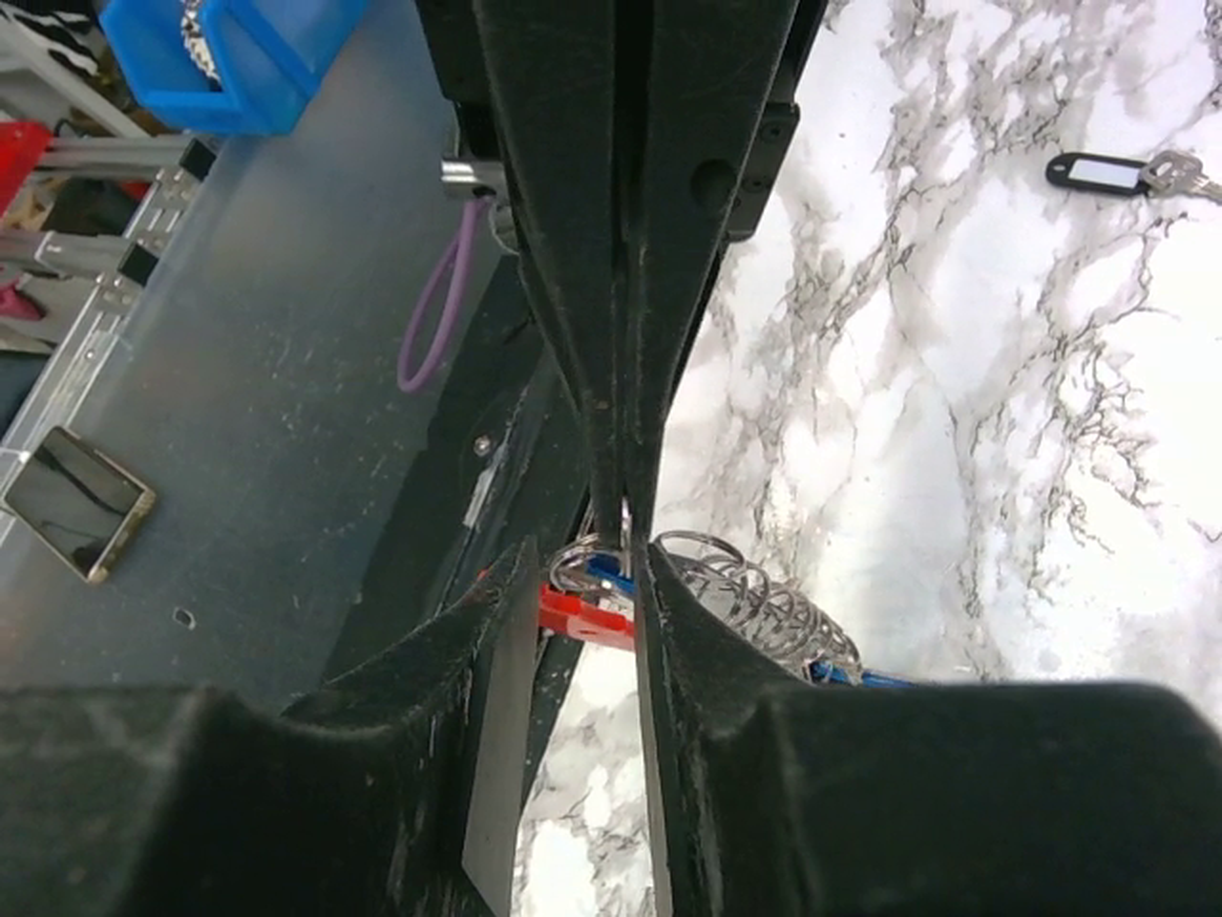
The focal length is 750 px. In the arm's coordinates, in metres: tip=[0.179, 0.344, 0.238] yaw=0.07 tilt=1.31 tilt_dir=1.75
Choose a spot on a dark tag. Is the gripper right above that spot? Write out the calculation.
Dark tag: at (1104, 172)
Going straight down, the gripper lands at: (780, 693)
Gap right in the picture ≈ 0.186 m
Gap up in the picture ≈ 0.237 m
Picture right, in the arm's axes = (cos(yaw), sin(yaw)) = (cos(0.07), sin(0.07)) = (0.998, 0.070)
Picture up, in the arm's axes = (-sin(yaw), cos(yaw)) = (-0.070, 0.998)
Move = gap right · picture right + gap up · picture up = 0.186 · (0.998, 0.070) + 0.237 · (-0.070, 0.998) = (0.169, 0.250) m
New position = tip + move = (0.179, 0.344) + (0.169, 0.250) = (0.348, 0.594) m
Length of the move = √(0.169² + 0.250²) = 0.302 m
Lined up (within 0.02 m)? 0.302 ≥ 0.02, so no
